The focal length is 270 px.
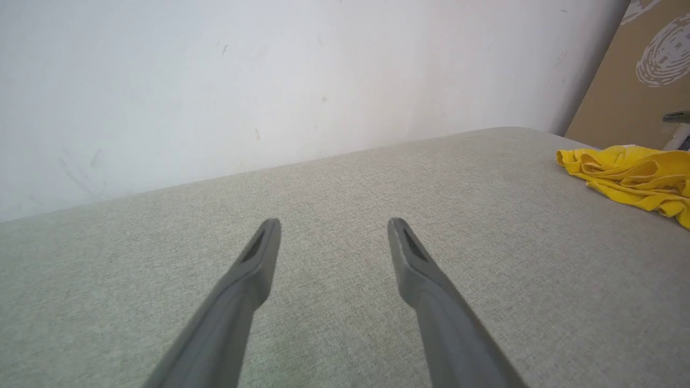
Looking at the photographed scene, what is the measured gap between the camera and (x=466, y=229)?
20.2 cm

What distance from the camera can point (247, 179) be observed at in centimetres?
27.4

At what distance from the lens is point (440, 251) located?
7.16 inches

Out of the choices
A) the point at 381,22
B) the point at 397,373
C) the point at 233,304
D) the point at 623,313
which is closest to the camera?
the point at 233,304

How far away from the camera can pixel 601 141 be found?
2.657ft

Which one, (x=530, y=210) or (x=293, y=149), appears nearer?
(x=530, y=210)

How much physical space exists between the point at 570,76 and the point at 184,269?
3.612 ft

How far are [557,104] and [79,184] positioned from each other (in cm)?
120.5

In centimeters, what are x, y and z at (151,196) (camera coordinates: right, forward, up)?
(-18.2, 24.5, -0.2)

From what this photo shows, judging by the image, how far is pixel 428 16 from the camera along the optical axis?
18.39 inches

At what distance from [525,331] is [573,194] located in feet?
0.598

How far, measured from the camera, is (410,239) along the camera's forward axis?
8.9 cm

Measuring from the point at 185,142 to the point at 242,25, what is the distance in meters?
0.185

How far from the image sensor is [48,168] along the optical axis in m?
0.325

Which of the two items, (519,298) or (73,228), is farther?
(73,228)

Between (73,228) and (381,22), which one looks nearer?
(73,228)

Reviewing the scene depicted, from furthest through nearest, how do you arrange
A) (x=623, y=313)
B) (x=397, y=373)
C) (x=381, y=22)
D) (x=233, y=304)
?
(x=381, y=22)
(x=623, y=313)
(x=397, y=373)
(x=233, y=304)

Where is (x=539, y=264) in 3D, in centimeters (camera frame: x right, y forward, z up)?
(12.9, 17.6, -4.7)

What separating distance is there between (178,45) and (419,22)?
0.391 meters

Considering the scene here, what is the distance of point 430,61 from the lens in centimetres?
52.0

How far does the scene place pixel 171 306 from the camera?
14.6 centimetres

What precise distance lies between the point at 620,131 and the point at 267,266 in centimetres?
111.3

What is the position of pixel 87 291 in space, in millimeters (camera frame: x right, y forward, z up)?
(-156, 154, -59)
